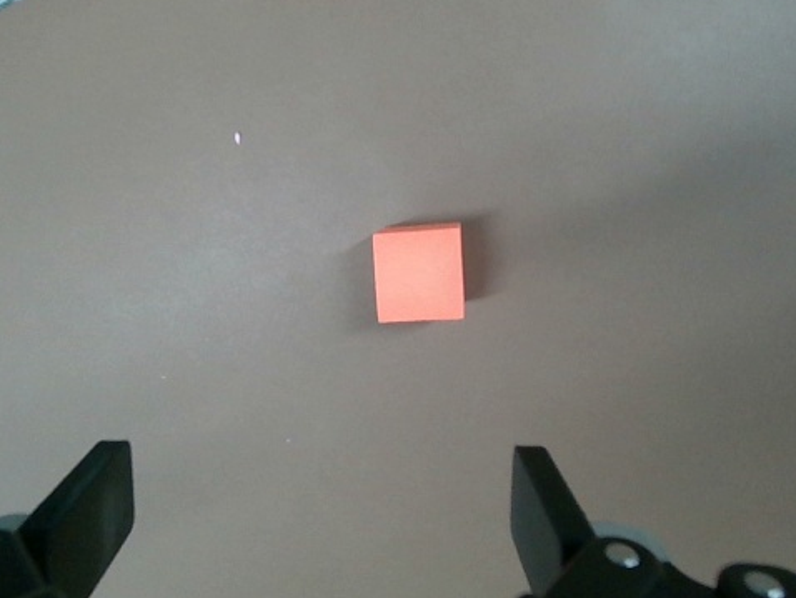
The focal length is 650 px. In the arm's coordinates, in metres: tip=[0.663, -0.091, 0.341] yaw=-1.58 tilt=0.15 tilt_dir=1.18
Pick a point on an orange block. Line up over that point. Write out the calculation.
Orange block: at (418, 274)
Where the gripper would land: (409, 311)
Error right in the image ≈ 0.007 m
Error up in the image ≈ 0.026 m
Image right, in the arm's axes = (cos(yaw), sin(yaw)) = (cos(-1.58), sin(-1.58)) = (-0.009, -1.000)
Image up, in the arm's axes = (-sin(yaw), cos(yaw)) = (1.000, -0.009)
Move = error right × image right + error up × image up = 0.007 × (-0.009, -1.000) + 0.026 × (1.000, -0.009) = (0.026, -0.007) m
Goal = tip + move = (0.663, -0.091) + (0.026, -0.007) = (0.689, -0.098) m
Distance to move = √(0.026² + (-0.007)²) = 0.027 m
Lined up before moving (within 0.02 m)? 0.027 ≥ 0.02, so no
